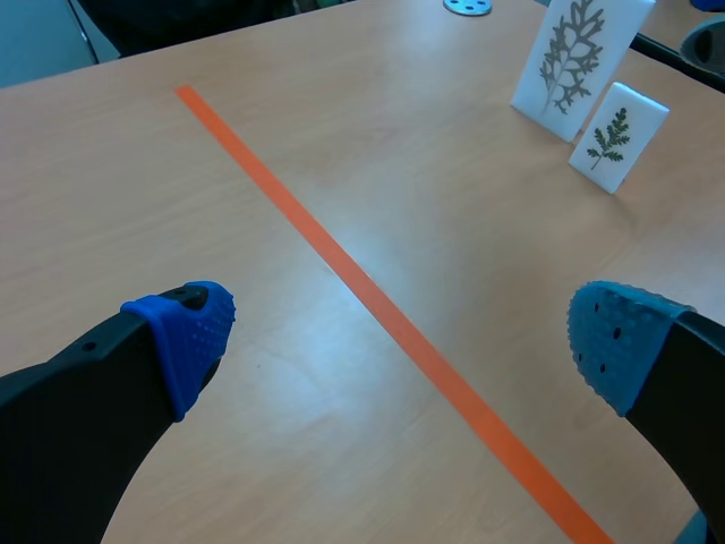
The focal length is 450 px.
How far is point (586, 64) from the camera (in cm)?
41.4
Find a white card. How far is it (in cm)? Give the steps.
Pixel: (628, 119)
Endpoints: (592, 180), (642, 96)
Size in pixels = √((642 - 592)² + (180 - 96)²) = 98 px
Actual size ≈ 8.6 cm
Depth = focal length · actual size / size in pixels = 450 · 8.6 / 98 = 39.5 cm
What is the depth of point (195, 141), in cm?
43.1
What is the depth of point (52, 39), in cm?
84.4
